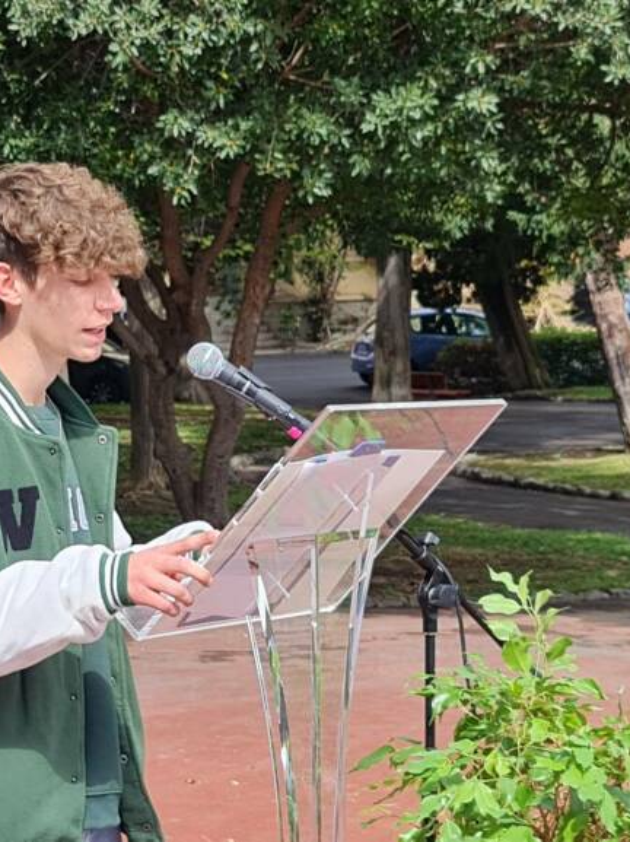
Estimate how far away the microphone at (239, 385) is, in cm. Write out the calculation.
Edge pixels: (187, 350), (309, 427)
Physical size parallel to the image plane: about 26.8 cm
Apparent size = sqrt((309 - 187)^2 + (427 - 350)^2) = 144 px
Focal length: about 1890 px
Distance from the camera = focal length * physical size / apparent size = 1890 * 26.8 / 144 = 351.8 cm
